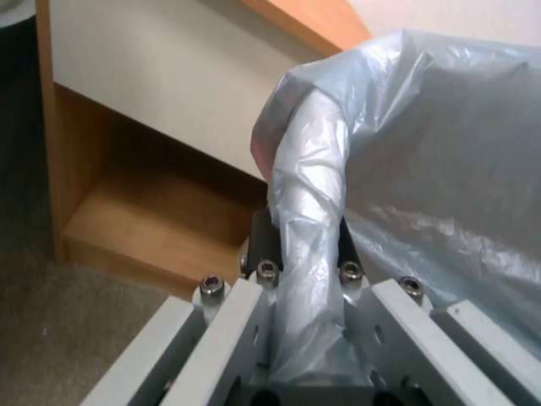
Query: Has the surface at [13, 215] got more than 0.8 m of space between it and the camera? Reply YES or NO.
Result: NO
Query: I need to know which is nearer the camera, the surface at [115, 204] or the surface at [155, 172]. Answer in a sentence.
Result: I'd say the surface at [115, 204].
Query: Taking depth into account, what's the distance between the surface at [92, 243] and the surface at [13, 215]? A rough figure will do. Tell me briefly.
Result: Roughly 0.16 m in a straight line.
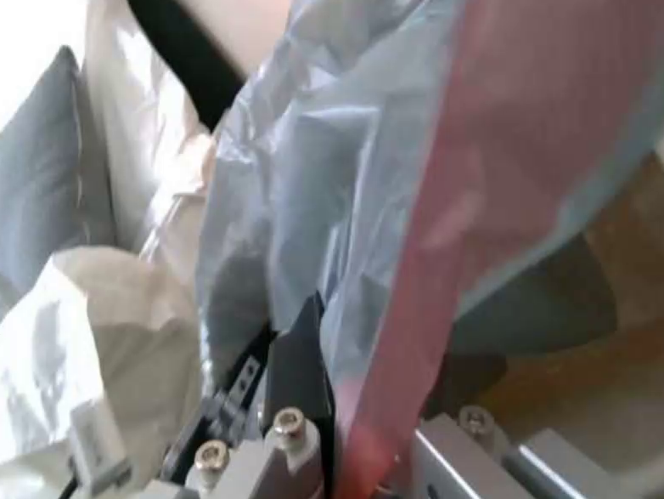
Query: Has the surface at [53, 189] got more than 1 m of space between it and the camera? Reply YES or NO.
Result: NO
Query: I need to know which is nearer the camera, the surface at [244, 25] or the surface at [36, 303]. Answer in a sentence.
Result: I'd say the surface at [36, 303].
Query: Taking depth into account, what's the distance between the surface at [186, 374] and the surface at [118, 214]? A rough figure will do. Tell me briefly.
Result: Roughly 0.35 m in a straight line.
